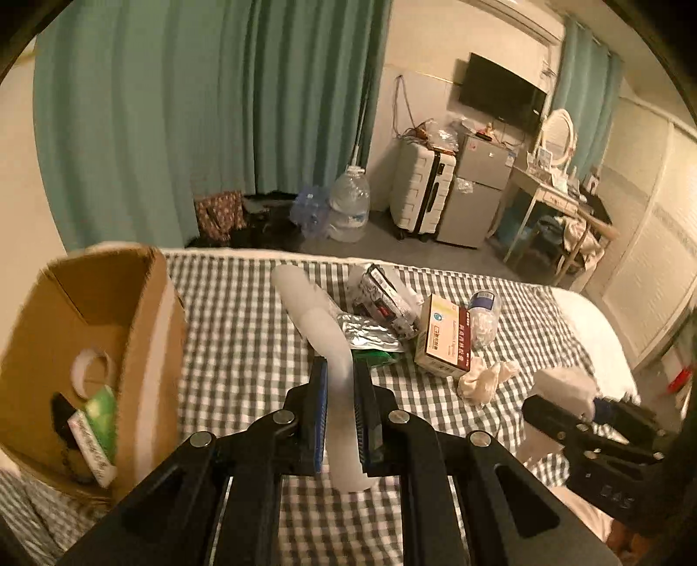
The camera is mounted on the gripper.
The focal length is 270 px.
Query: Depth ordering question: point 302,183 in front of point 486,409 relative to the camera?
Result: No.
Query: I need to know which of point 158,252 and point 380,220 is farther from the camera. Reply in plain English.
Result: Point 380,220 is further away.
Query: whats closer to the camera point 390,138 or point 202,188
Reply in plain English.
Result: That would be point 202,188.
